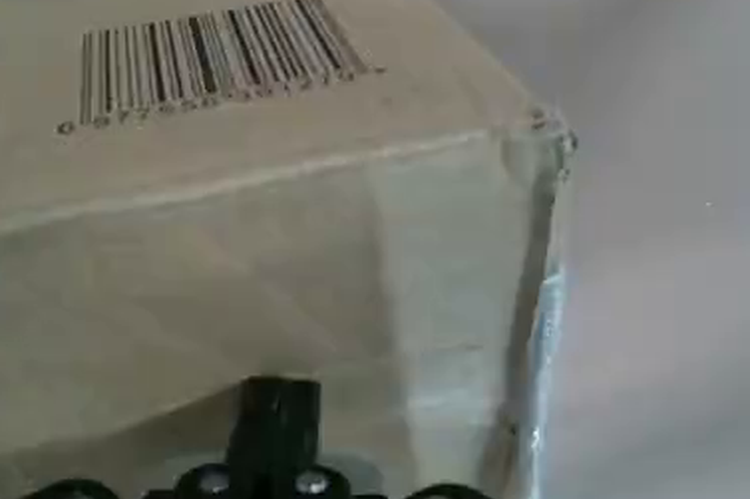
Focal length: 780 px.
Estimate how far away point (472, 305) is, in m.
0.150
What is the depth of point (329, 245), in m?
0.137
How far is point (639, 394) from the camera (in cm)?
51.6
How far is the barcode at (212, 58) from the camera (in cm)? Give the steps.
Actual size ≈ 5.6 cm
Opposite edges: (79, 80), (346, 37)
Size in the image = √((346 - 79)² + (80 - 37)²) = 270 px
Distance = focal length · actual size / size in the image = 780 · 5.6 / 270 = 16.2 cm
